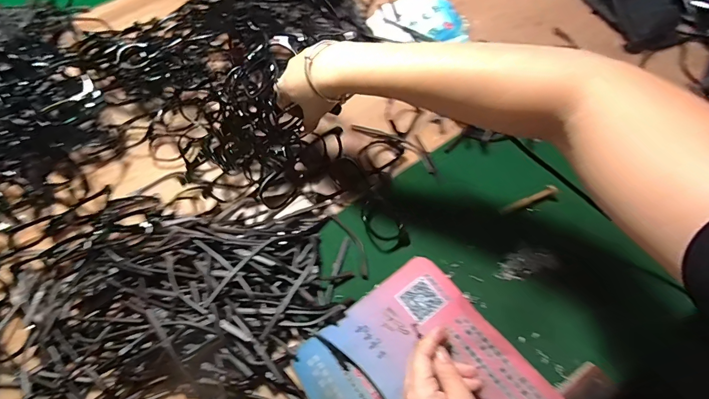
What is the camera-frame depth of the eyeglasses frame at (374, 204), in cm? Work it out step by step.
Edge pixels: (346, 156), (402, 248)
Actual size parallel to the image plane ≈ 13.3 cm
Apparent size = √((402 - 346)² + (248 - 156)²) = 108 px
Focal length ≈ 360 px
Depth = focal length · actual size / apparent size = 360 · 13.3 / 108 = 44.3 cm
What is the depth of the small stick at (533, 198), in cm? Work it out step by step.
Edge pixels: (499, 211), (559, 190)
Actual size parallel to the image plane ≈ 7.7 cm
Apparent size = √((559 - 499)² + (211 - 190)²) = 64 px
Depth = focal length · actual size / apparent size = 360 · 7.7 / 64 = 43.3 cm
